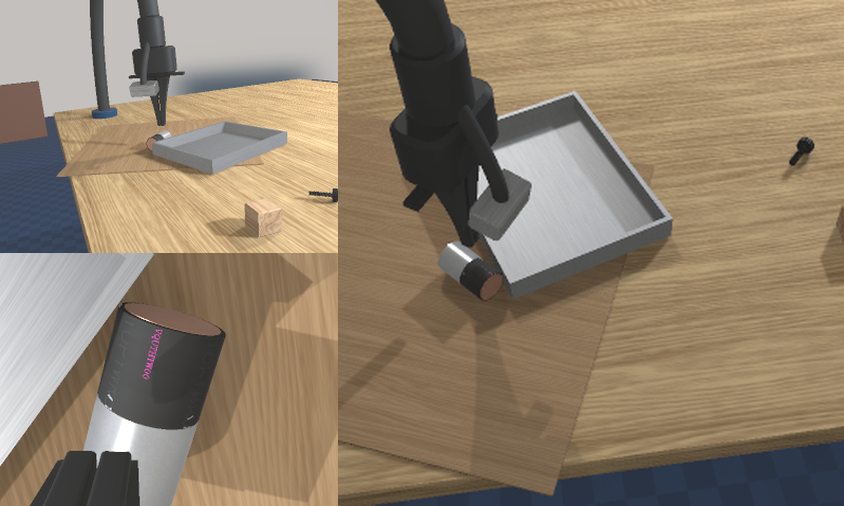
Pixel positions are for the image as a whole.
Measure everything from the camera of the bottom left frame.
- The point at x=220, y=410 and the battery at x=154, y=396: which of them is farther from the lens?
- The point at x=220, y=410
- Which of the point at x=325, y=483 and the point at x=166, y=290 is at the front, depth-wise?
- The point at x=166, y=290
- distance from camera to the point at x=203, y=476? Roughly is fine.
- 15 centimetres
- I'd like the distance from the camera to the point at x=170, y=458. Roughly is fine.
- 12 centimetres
